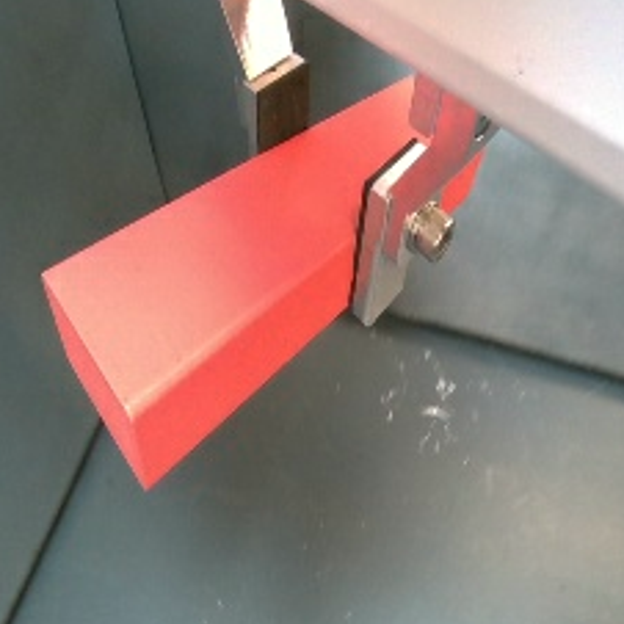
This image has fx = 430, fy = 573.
**What's farther from the viewpoint: the spot at (x=343, y=512) or the spot at (x=288, y=103)?
A. the spot at (x=343, y=512)
B. the spot at (x=288, y=103)**
A. the spot at (x=343, y=512)

**What's farther from the viewpoint: the spot at (x=114, y=225) or the spot at (x=133, y=606)?
A. the spot at (x=114, y=225)
B. the spot at (x=133, y=606)**
A. the spot at (x=114, y=225)

**Tell me the distance from the viewpoint to the spot at (x=595, y=617).
A. 395 mm
B. 557 mm
C. 280 mm
D. 198 mm**
D. 198 mm

